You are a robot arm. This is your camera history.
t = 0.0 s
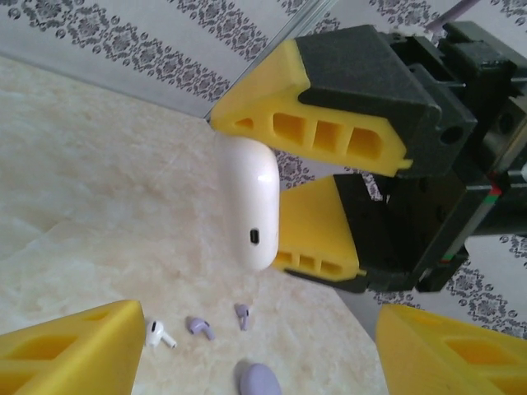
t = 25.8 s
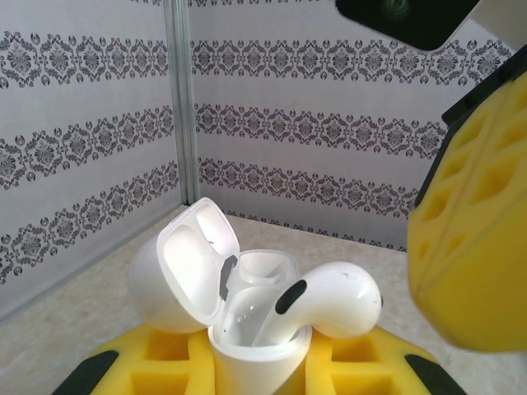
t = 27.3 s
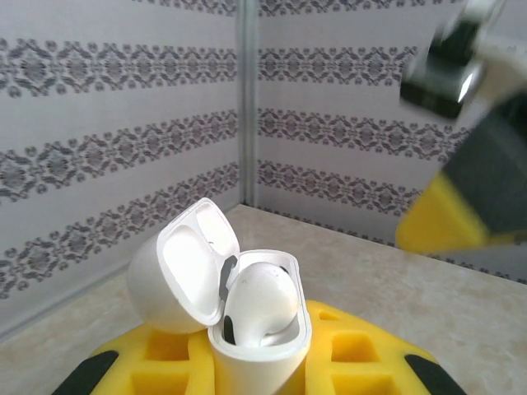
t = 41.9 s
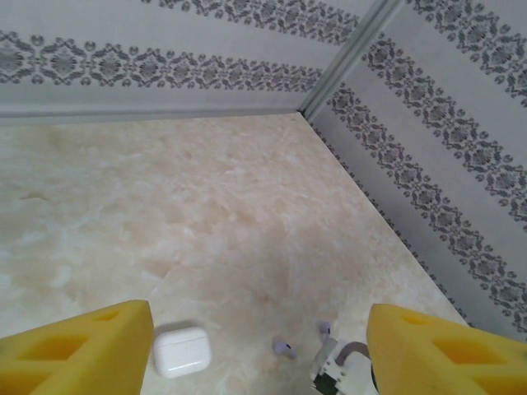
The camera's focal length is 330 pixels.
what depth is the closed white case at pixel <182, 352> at Roughly 33.2cm from the viewpoint.
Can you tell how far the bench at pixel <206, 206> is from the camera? Approximately 48.6cm.
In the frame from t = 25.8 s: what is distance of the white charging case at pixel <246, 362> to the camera Around 5.7cm.
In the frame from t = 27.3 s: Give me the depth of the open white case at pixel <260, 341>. Roughly 6.5cm.
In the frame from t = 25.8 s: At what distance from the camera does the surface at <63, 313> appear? Roughly 46.7cm from the viewpoint.
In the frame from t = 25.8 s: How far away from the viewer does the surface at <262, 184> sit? Depth: 77.3cm.
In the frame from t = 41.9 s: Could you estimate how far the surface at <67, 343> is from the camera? Around 6.9cm.
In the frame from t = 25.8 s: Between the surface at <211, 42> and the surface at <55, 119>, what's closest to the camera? The surface at <55, 119> is in front.
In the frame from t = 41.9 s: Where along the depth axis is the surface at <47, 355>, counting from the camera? About 6.7cm.
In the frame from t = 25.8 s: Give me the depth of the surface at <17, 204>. Estimated at 47.3cm.
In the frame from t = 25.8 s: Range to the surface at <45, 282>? The camera is 53.3cm from the surface at <45, 282>.
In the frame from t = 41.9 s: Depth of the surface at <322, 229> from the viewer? It's about 58.5cm away.
